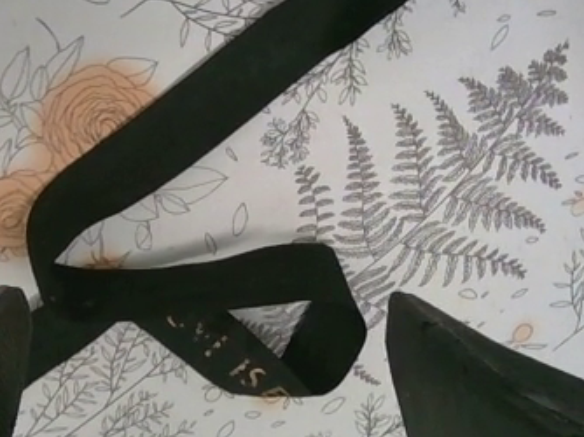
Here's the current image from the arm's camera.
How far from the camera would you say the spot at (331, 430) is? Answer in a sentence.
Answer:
The range from the camera to the spot at (331, 430) is 29 centimeters.
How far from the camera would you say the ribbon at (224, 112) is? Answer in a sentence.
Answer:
In this image, the depth of the ribbon at (224, 112) is roughly 23 centimeters.
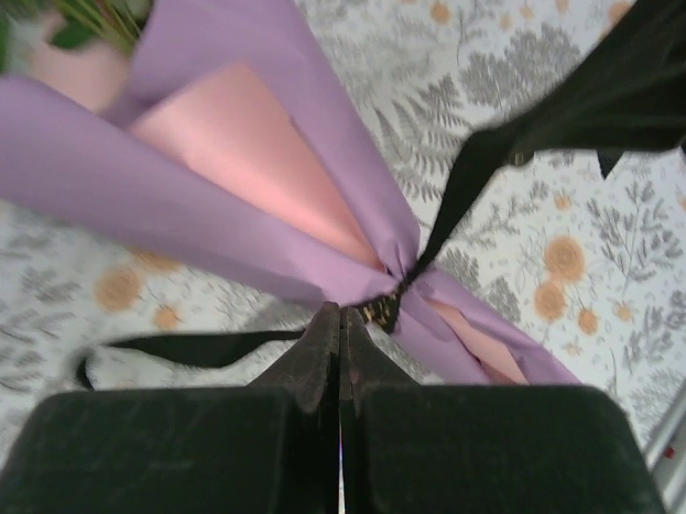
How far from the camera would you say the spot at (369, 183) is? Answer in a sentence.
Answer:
The range from the camera to the spot at (369, 183) is 29 centimeters.
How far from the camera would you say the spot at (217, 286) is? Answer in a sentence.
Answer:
In this image, the depth of the spot at (217, 286) is roughly 30 centimeters.
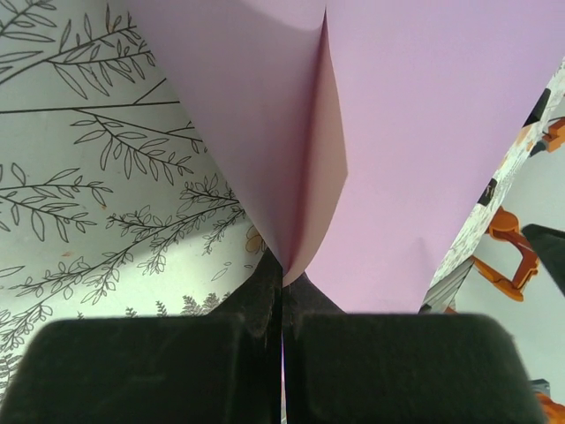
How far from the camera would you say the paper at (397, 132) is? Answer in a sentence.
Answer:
The range from the camera to the paper at (397, 132) is 19 centimeters.
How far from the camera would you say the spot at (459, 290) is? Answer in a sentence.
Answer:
In this image, the depth of the spot at (459, 290) is roughly 76 centimeters.
